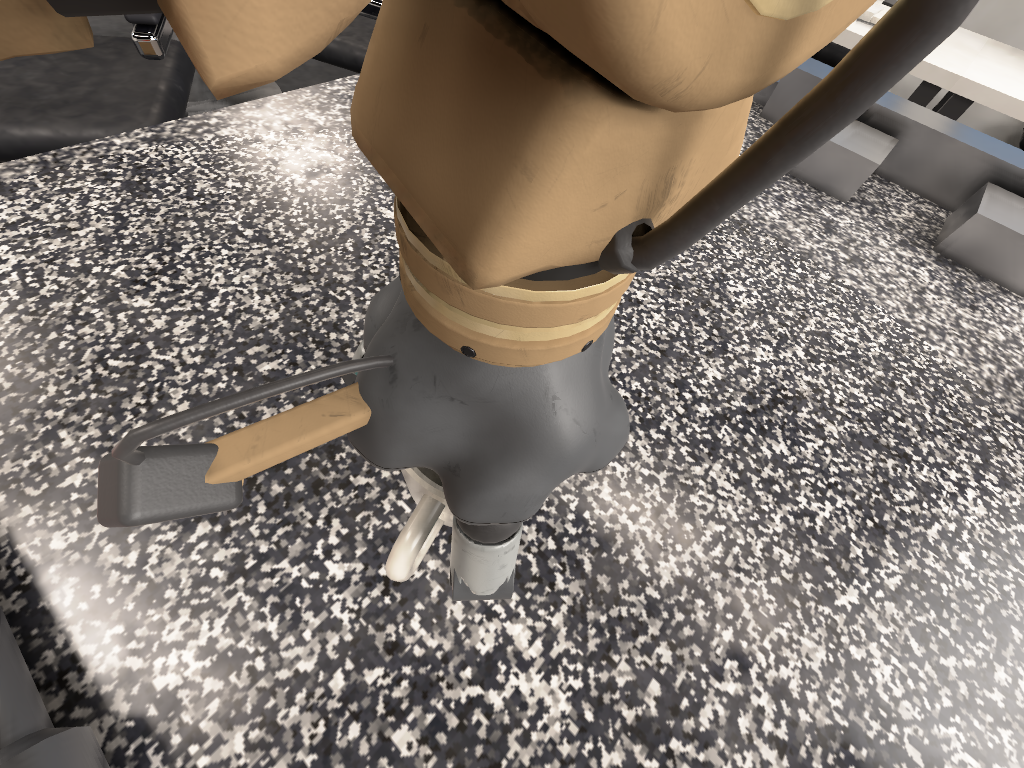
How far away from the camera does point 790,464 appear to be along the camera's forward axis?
0.365 m

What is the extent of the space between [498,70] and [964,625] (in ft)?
1.566

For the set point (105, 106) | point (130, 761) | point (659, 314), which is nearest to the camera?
point (130, 761)

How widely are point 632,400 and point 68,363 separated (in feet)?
1.491

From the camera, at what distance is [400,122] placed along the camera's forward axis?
0.072 metres

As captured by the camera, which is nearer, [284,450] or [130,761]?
[284,450]

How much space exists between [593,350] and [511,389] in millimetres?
28

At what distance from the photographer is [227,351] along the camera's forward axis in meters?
0.347

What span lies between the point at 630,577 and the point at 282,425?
264mm

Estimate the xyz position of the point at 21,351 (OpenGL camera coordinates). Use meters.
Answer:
(-0.377, 0.025, -0.321)

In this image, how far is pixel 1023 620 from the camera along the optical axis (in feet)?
1.047

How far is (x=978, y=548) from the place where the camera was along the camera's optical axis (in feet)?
1.139

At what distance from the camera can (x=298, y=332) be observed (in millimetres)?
367

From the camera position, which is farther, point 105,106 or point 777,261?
point 105,106

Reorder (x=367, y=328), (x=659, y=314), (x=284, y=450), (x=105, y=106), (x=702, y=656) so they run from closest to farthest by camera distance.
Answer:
(x=284, y=450), (x=367, y=328), (x=702, y=656), (x=659, y=314), (x=105, y=106)

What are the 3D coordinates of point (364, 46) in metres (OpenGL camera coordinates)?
(-0.463, 1.060, -1.313)

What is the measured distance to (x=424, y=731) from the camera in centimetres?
23.5

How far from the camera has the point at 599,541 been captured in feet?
1.004

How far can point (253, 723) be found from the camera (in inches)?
8.92

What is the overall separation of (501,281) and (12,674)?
31.8 centimetres

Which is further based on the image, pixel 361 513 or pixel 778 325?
pixel 778 325

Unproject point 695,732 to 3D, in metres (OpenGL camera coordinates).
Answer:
(0.111, -0.210, -0.252)

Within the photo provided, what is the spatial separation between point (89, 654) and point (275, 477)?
125 mm
